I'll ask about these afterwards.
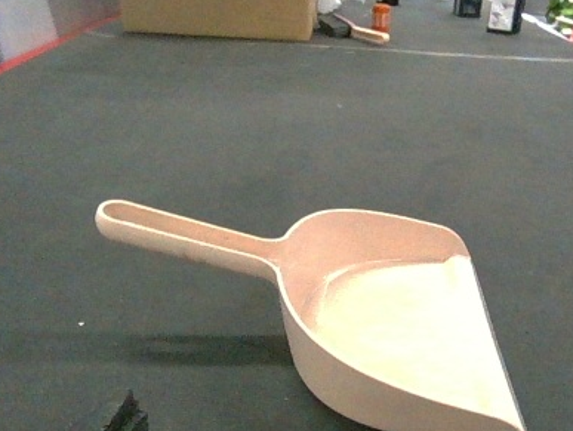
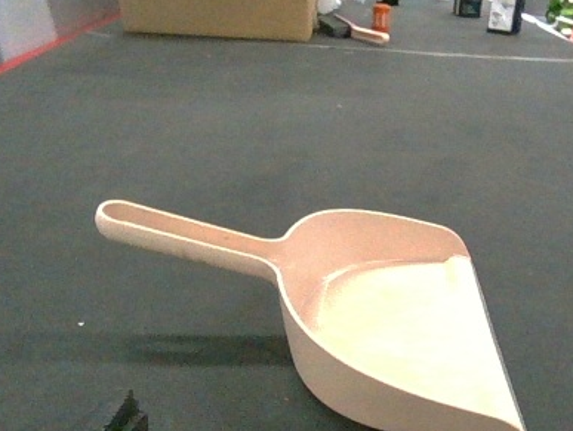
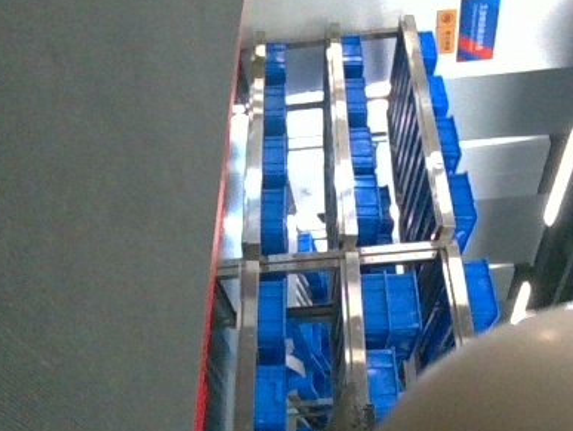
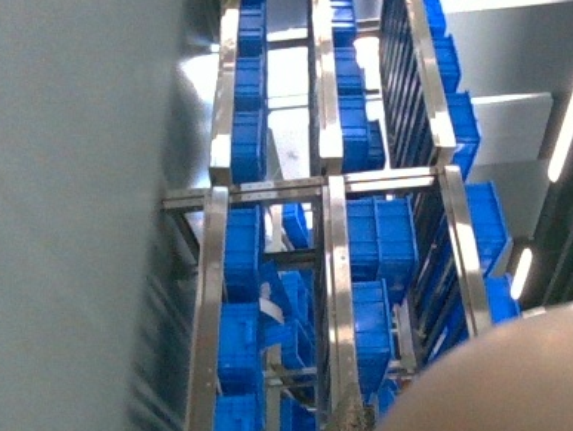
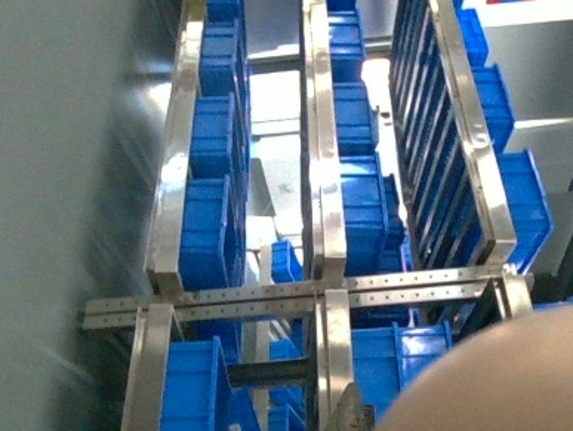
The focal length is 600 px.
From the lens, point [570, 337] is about 69 mm away.
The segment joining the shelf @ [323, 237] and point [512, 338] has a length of 1853 mm.
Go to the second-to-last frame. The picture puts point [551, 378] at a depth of 69 mm.
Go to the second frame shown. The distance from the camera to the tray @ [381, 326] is 443 mm.
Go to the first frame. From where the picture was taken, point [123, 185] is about 700 mm away.
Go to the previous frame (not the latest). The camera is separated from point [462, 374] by 76 mm.
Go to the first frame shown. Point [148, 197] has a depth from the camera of 666 mm.
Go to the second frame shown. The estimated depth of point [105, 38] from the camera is 1491 mm.
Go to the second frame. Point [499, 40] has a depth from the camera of 1604 mm.
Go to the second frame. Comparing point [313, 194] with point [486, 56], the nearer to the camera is point [313, 194].
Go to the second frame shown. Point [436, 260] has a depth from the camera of 528 mm.
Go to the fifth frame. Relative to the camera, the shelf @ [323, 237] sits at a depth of 1922 mm.
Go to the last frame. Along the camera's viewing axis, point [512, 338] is 73 mm out.
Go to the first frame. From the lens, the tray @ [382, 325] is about 445 mm away.
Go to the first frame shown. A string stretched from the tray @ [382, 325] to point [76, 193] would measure 398 mm.
